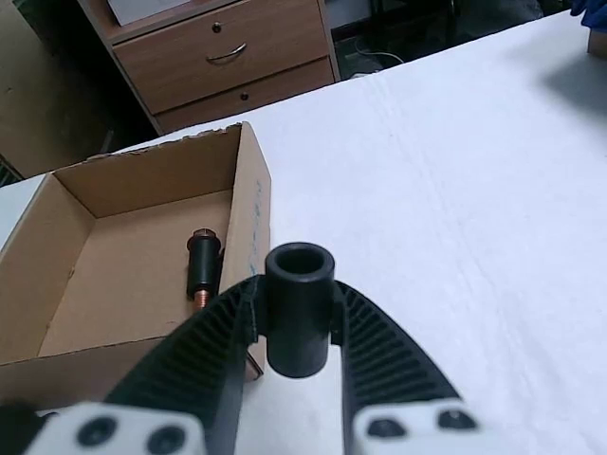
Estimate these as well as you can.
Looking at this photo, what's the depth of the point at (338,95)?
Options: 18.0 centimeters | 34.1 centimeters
34.1 centimeters
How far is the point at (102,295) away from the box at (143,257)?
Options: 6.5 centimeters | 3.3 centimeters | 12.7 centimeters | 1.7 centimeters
3.3 centimeters
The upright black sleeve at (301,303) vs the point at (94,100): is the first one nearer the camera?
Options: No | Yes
Yes
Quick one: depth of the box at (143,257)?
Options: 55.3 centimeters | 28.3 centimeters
28.3 centimeters
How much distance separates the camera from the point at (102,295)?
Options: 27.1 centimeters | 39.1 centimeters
27.1 centimeters
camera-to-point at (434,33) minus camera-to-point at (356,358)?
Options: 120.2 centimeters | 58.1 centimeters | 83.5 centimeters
120.2 centimeters
